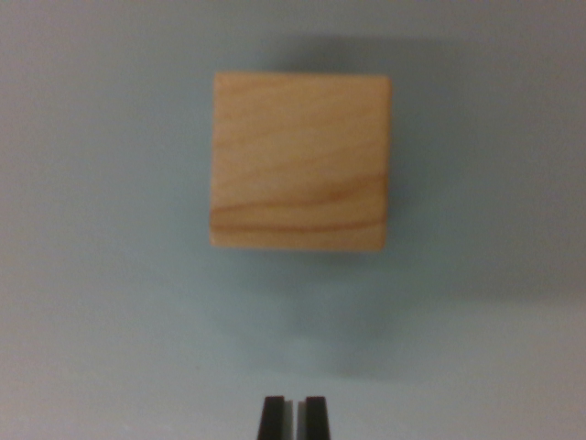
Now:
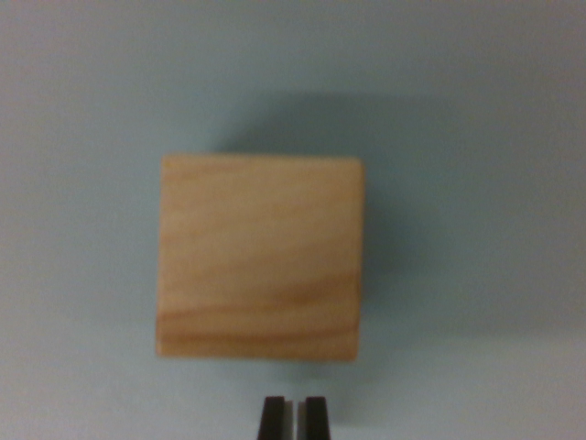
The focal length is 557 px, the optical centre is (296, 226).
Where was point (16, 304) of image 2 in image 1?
[73, 225]
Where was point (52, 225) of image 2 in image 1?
[106, 153]
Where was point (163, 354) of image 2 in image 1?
[215, 242]
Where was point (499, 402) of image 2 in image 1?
[507, 315]
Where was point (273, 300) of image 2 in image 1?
[310, 196]
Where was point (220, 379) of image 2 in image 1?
[255, 293]
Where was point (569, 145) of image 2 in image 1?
[570, 80]
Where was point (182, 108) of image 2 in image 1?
[222, 47]
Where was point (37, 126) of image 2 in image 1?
[93, 63]
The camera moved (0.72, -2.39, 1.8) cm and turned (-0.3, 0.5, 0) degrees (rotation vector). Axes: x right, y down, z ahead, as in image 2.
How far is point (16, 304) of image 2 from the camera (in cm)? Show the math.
Same point in image 1: (73, 225)
Lens distortion: small
Corrected for the turn = (73, 225) rotated by (0.3, -0.5, 0) degrees = (67, 222)
Shift in y = 222 - 304 = -82 px
Pixels from centre = 222 - 226 = -4 px
Depth = (focal length · move down - pixels from centre · move ahead) / shift = (557 · (-2.39) - (-4) · 1.8) / (-82) = (-1331.23 - (-7.2)) / (-82) = -1324.03 / (-82) = 16.1 cm
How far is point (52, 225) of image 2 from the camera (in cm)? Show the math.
Same point in image 1: (106, 153)
Lens distortion: small
Corrected for the turn = (106, 153) rotated by (0.3, -0.5, 0) degrees = (100, 150)
Shift in y = 150 - 225 = -75 px
Pixels from centre = 150 - 226 = -76 px
Depth = (focal length · move down - pixels from centre · move ahead) / shift = (557 · (-2.39) - (-76) · 1.8) / (-75) = (-1331.23 - (-136.8)) / (-75) = -1194.43 / (-75) = 15.9 cm
